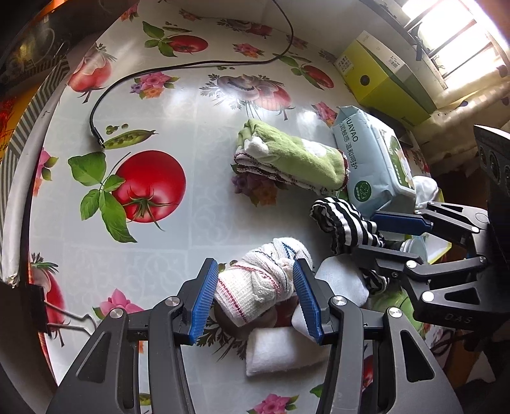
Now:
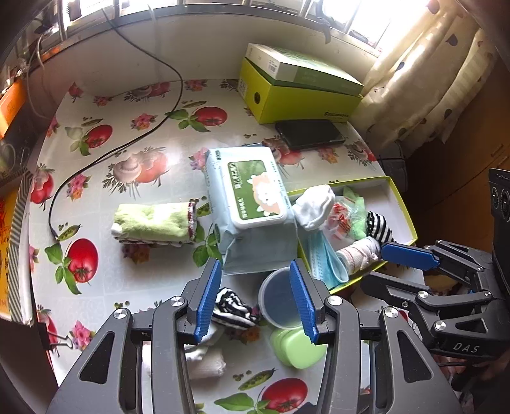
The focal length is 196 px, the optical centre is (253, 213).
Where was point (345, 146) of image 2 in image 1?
[411, 151]
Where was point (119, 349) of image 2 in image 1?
on the gripper
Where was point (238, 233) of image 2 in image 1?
[394, 196]
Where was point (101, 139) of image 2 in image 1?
[192, 47]
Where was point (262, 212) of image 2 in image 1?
[407, 184]
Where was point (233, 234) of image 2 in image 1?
[392, 196]
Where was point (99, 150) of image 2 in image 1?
[191, 56]
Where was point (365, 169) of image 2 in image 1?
[423, 176]
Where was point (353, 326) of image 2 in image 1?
on the gripper
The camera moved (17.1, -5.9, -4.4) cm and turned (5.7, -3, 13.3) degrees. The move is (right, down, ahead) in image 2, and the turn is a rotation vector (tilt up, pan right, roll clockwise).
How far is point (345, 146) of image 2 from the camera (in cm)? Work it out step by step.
In image 1: (411, 151)
Lens distortion: too large to triangulate
Estimated depth ≈ 41.2 cm
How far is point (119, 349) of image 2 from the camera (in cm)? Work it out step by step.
In image 1: it moves with the camera, so can't triangulate
Estimated depth ≈ 4.5 cm
